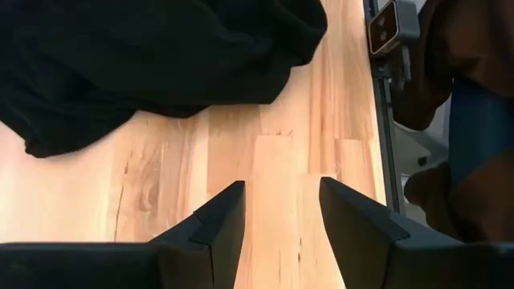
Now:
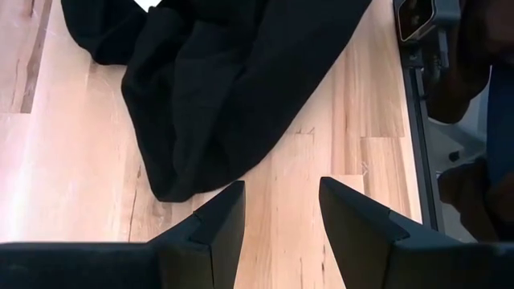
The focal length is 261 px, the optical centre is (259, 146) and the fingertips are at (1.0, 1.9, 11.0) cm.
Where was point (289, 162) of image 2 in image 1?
[270, 162]
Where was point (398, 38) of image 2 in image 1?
[369, 51]
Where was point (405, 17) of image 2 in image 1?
[375, 32]
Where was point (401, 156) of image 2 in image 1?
[370, 157]
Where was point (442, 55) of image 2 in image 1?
[406, 68]
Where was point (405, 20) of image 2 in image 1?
[374, 35]
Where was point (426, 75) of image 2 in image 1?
[392, 85]
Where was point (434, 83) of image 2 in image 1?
[399, 93]
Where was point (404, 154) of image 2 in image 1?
[373, 156]
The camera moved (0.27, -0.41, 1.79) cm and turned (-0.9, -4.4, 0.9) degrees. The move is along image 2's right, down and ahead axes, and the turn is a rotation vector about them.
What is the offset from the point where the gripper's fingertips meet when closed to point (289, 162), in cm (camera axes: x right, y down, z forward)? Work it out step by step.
Same point in image 1: (270, 162)
Lens distortion: small
Without the rotation = (270, 162) rotated by (0.9, 4.4, -0.9) degrees = (290, 158)
Disparity in y = 158 − 162 = -4 px, too small to triangulate
Depth by eye ≈ 24.3 cm
Right of the camera = (x − centre x) × depth / focal length = (289 − 259) × 24.3 / 261 = 2.8 cm
Down from the camera = (y − centre y) × depth / focal length = (162 − 146) × 24.3 / 261 = 1.5 cm
Offset = (right, down, depth) − fingertips = (2.8, 1.5, 24.3) − (1.0, 1.9, 11.0) = (1.8, -0.4, 13.3) cm
Between the fingers? no
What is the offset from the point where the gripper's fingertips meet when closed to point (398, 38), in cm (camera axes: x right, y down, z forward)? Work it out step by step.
Same point in image 1: (369, 51)
Lens distortion: small
Without the rotation = (369, 51) rotated by (0.9, 4.4, -0.9) degrees = (393, 41)
Disparity in x = 393 − 398 = -5 px, too small to triangulate
Depth by eye ≈ 27.5 cm
Right of the camera ≈ 14.9 cm
Down from the camera ≈ -11.5 cm
Offset = (right, down, depth) − fingertips = (14.9, -11.5, 27.5) − (1.0, 1.9, 11.0) = (13.9, -13.4, 16.5) cm
Between the fingers? no
